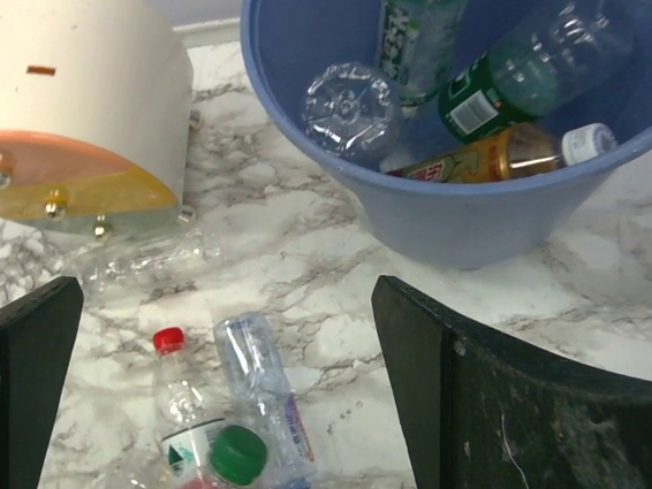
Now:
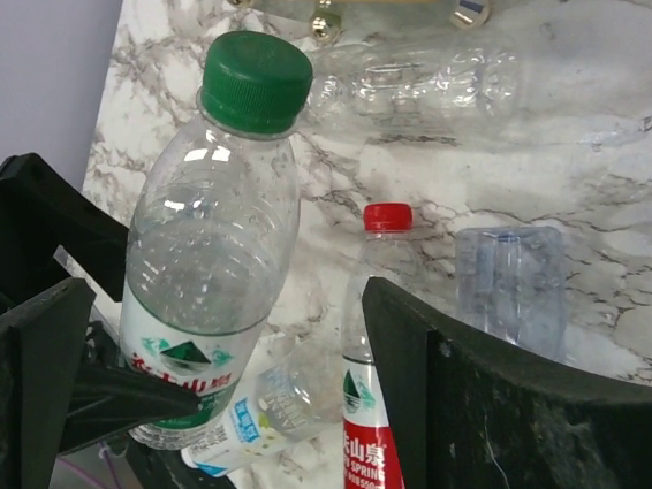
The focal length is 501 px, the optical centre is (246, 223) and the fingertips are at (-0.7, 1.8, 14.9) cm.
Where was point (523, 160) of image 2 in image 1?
[235, 287]
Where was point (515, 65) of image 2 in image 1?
[216, 238]
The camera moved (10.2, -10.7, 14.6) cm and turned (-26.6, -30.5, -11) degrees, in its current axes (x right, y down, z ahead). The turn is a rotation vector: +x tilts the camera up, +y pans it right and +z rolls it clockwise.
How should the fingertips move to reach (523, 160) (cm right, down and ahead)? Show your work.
In image 1: (235, 287)
Lens distortion: small
Without the rotation = (235, 287) rotated by (26.6, 30.5, 11) degrees = (549, 61)
Shift in y = 61 - 160 = -99 px
Pixels from centre = 61 - 223 = -162 px
Depth = (focal length * move down - pixels from centre * move ahead) / shift = (501 * (-10.7) - (-162) * 14.6) / (-99) = (-5360.7 - (-2365.2)) / (-99) = -2995.5 / (-99) = 30.3 cm
Right of the camera ~ 17.0 cm
Down from the camera ~ -3.8 cm
From the fingertips = (right, down, depth) - fingertips = (17.0, -3.8, 30.3) - (-0.7, 1.8, 14.9) = (17.7, -5.6, 15.4) cm
Between the fingers? no
